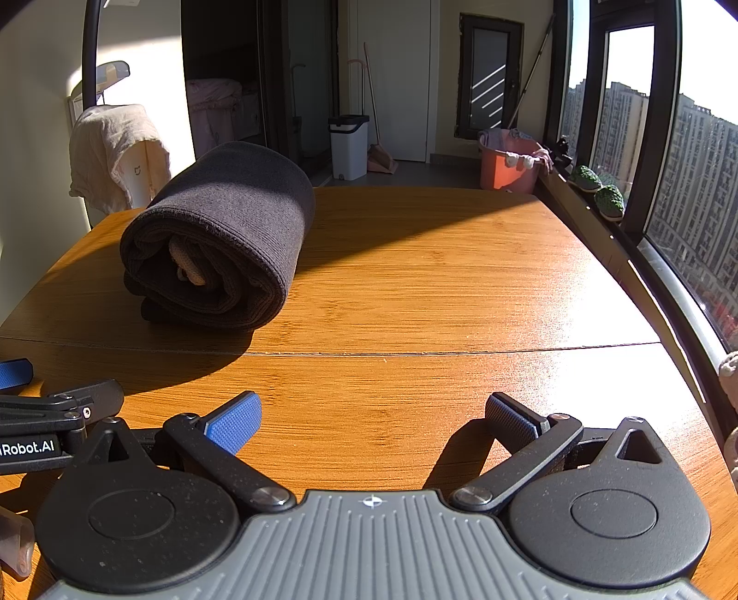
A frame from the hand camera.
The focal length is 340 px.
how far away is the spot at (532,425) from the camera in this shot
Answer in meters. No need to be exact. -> 0.09 meters.
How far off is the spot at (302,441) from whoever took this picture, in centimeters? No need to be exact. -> 14 centimeters.
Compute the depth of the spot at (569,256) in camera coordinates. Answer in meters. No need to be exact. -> 0.27 meters.
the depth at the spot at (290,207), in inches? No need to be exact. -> 8 inches.
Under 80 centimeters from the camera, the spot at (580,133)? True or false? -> False.
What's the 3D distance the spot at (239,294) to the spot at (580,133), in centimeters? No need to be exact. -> 195 centimeters.
